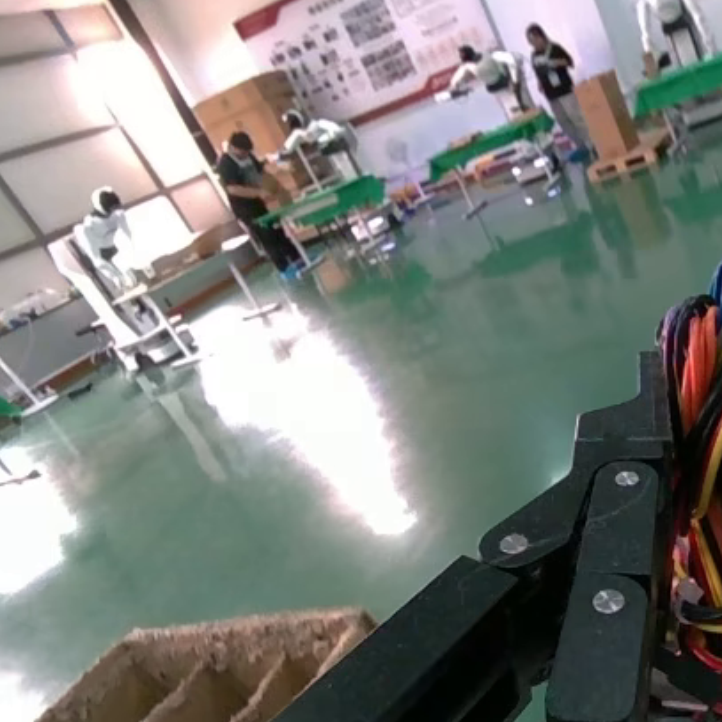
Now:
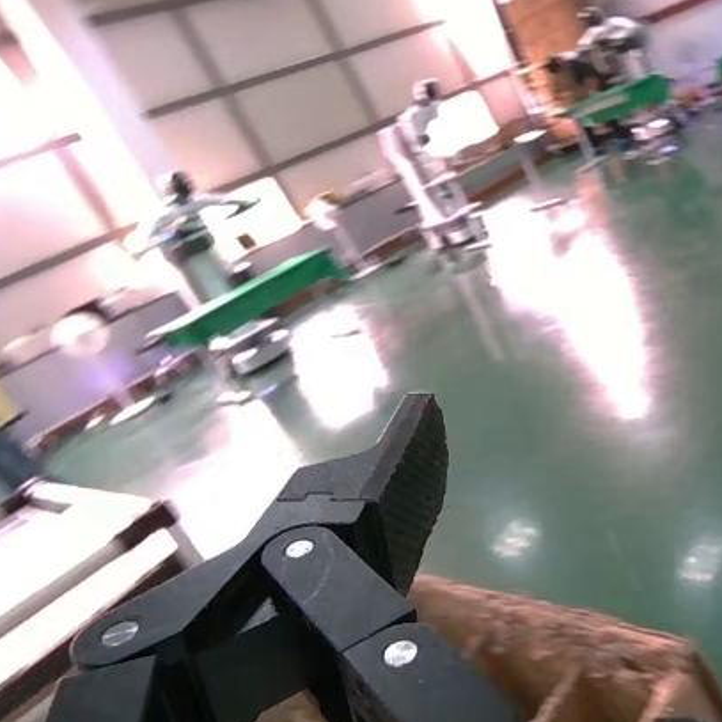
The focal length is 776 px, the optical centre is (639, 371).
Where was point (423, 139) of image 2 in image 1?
[107, 251]
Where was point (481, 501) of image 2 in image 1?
hidden
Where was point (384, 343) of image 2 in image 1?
[71, 483]
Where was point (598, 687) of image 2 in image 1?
[303, 664]
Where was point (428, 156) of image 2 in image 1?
[114, 270]
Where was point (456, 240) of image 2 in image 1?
[158, 358]
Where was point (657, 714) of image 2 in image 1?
[337, 653]
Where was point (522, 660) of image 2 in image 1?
[240, 667]
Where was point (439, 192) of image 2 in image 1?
[131, 308]
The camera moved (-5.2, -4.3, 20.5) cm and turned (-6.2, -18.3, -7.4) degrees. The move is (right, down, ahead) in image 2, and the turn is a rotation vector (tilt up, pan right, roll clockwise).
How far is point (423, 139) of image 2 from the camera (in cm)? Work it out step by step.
In image 1: (107, 251)
Lens distortion: small
With the camera's turn undone = (107, 251) rotated by (6.2, 18.3, 7.4) degrees = (427, 141)
Parallax in x = 427 - 423 = 4 px, too small to triangulate
Depth by eye ≈ 765.2 cm
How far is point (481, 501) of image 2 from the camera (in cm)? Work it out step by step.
In image 1: hidden, so can't triangulate
Depth by eye ≈ 268.1 cm
